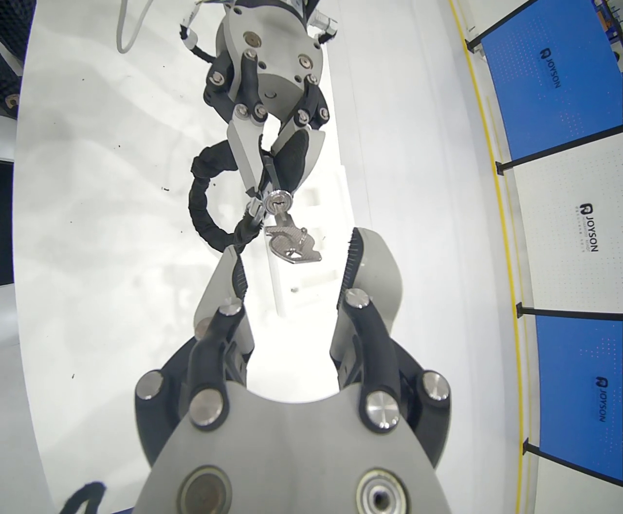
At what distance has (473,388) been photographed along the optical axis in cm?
176.0

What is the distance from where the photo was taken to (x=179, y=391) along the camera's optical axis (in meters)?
0.07

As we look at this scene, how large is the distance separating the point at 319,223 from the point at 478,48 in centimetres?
345.4

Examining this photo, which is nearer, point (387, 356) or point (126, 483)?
point (387, 356)

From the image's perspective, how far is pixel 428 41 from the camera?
75.35 inches

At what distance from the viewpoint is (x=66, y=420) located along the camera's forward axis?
0.32 metres

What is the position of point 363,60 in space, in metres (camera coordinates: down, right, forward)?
(-1.283, 0.418, 1.496)

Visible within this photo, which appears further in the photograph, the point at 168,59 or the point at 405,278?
the point at 405,278

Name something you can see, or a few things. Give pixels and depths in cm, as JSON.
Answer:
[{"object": "key", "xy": [292, 242], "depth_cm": 13.6}]

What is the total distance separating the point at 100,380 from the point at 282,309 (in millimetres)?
305

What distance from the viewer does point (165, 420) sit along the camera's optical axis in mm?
61

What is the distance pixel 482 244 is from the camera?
1996 mm

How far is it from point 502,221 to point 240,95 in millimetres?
2954

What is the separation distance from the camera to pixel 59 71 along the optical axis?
33.4 centimetres

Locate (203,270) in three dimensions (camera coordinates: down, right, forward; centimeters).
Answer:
(3.7, -17.9, 42.3)

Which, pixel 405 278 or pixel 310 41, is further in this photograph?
pixel 405 278

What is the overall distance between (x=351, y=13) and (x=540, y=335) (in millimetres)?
3214

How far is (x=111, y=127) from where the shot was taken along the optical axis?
1.211ft
